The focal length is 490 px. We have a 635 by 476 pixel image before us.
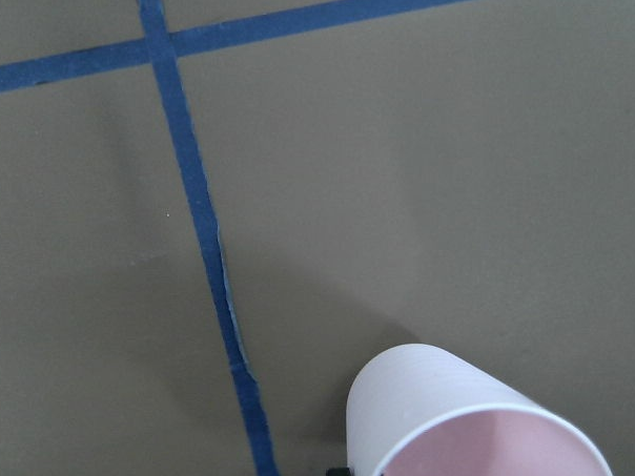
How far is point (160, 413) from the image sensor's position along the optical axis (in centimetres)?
21.3

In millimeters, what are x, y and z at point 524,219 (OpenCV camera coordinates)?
(97, -9, 228)

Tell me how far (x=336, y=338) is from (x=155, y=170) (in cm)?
10.7

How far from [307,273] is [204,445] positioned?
8.9cm

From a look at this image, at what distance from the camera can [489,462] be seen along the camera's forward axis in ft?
0.70

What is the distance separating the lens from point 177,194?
20.5 cm

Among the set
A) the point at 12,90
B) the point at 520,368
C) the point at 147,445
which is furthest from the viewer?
the point at 520,368

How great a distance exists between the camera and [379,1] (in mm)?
209

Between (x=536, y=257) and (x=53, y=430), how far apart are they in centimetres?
22.9

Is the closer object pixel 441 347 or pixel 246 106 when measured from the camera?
pixel 246 106

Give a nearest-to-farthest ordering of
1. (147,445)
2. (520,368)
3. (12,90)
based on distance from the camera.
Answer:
(12,90)
(147,445)
(520,368)

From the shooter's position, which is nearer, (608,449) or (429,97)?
(429,97)

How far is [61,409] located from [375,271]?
5.78 inches

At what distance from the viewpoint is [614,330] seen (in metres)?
0.24

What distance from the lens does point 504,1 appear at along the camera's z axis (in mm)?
217

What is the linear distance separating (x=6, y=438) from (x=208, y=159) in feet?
0.47

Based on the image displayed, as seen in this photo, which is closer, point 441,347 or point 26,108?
point 26,108

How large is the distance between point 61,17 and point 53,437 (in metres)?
0.17

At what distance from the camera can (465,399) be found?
0.17m

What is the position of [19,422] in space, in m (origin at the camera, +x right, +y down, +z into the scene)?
(-0.125, 0.078, 0.205)

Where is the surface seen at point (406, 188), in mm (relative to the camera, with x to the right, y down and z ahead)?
(40, -22, 219)

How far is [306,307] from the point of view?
0.714ft

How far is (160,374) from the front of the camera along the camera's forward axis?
21.2 centimetres
